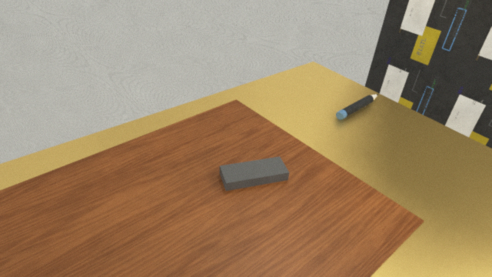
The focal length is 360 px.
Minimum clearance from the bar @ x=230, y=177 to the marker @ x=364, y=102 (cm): 13.5
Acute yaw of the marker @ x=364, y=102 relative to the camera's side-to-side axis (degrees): 42
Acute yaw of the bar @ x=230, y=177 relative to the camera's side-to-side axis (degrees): 17
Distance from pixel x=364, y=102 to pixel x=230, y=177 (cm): 25.5
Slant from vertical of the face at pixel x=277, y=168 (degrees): 90
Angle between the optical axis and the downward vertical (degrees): 54
